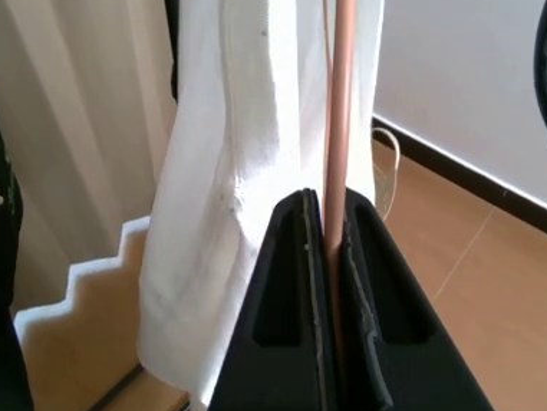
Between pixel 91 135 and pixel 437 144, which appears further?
pixel 437 144

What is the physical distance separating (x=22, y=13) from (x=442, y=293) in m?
1.20

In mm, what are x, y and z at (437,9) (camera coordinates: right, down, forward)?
(455, -544, 1308)

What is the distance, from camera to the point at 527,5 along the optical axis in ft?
3.78

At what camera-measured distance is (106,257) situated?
1.31 metres

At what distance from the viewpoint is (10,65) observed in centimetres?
84.3

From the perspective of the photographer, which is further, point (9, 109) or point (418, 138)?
point (418, 138)

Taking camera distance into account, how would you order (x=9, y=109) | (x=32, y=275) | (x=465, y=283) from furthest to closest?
(x=465, y=283) > (x=32, y=275) > (x=9, y=109)

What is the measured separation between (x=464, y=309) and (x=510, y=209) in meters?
0.42

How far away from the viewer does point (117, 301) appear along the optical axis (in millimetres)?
1283

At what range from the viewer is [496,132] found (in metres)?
1.40

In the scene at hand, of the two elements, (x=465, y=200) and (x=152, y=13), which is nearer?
(x=152, y=13)

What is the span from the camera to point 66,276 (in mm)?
1268

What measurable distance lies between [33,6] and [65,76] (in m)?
0.17

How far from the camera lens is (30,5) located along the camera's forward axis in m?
0.82

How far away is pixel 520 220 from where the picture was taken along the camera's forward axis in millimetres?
1531

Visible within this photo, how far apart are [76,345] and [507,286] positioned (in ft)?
3.99

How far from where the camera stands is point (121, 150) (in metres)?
1.21

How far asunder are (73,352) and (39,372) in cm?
8.8

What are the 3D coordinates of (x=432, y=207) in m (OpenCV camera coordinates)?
(0.537, 0.008, 1.569)

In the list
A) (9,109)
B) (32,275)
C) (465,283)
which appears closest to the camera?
(9,109)

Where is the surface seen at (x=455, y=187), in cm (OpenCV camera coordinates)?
(64.1, -6.3, 163.5)

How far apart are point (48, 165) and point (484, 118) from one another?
3.908ft
